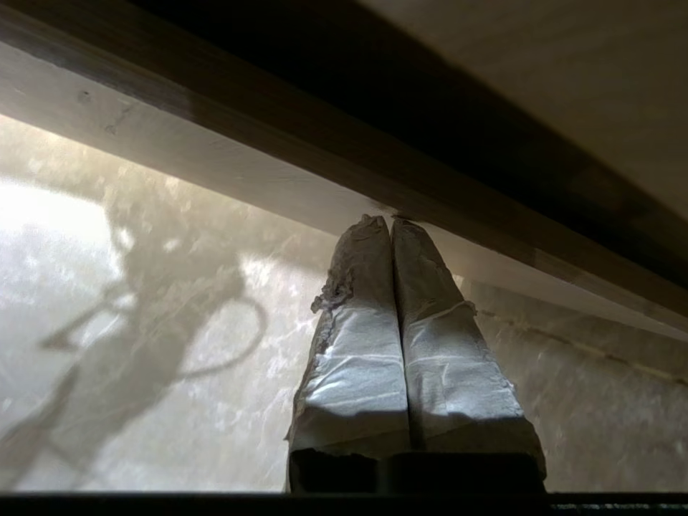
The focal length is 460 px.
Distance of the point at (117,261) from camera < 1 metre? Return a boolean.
true
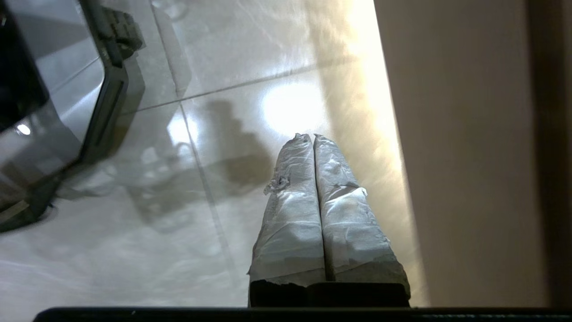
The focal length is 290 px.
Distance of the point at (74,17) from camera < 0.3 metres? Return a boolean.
false
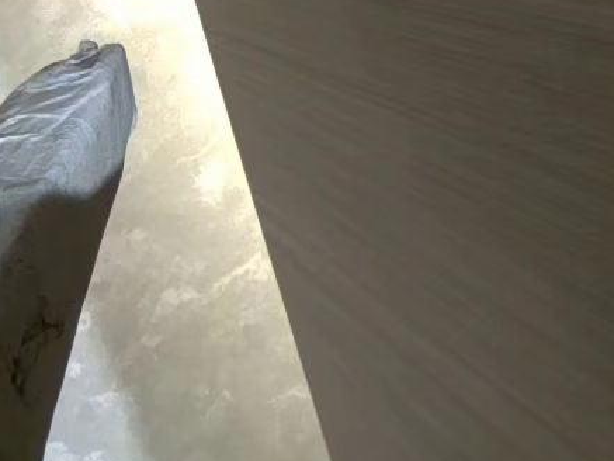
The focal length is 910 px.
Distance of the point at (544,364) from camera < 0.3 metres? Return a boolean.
true
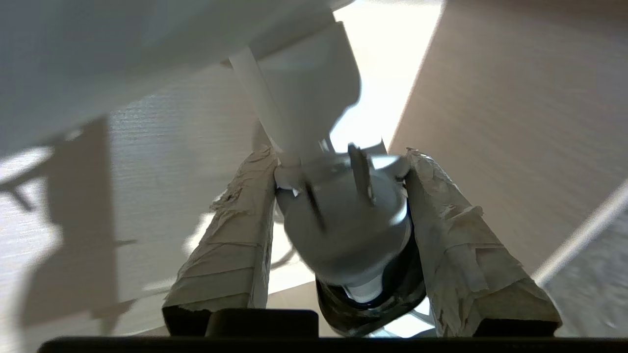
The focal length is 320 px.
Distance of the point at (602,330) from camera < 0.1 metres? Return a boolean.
false
